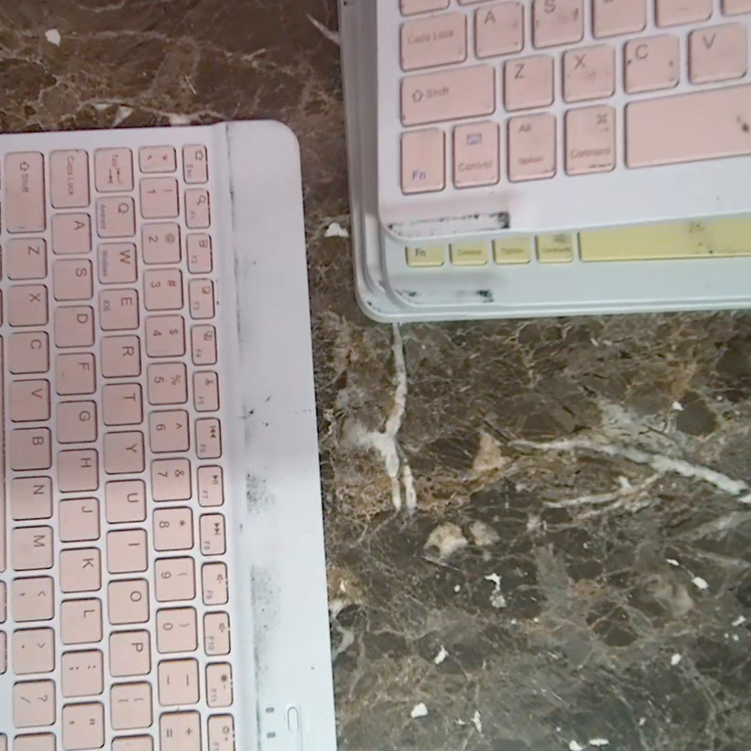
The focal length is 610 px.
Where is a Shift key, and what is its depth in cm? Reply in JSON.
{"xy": [453, 94], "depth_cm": 19.8}
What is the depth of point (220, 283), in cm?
23.2
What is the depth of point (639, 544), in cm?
23.5
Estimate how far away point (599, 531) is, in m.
0.235
